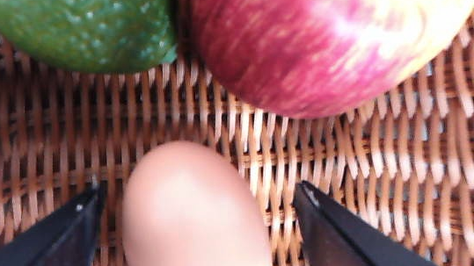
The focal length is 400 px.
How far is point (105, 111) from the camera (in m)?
0.143
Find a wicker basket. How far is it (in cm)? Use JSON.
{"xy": [13, 132], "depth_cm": 13.7}
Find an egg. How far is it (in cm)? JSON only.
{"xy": [195, 235], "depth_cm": 10.7}
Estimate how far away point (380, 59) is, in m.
0.088
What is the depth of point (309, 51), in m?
0.087
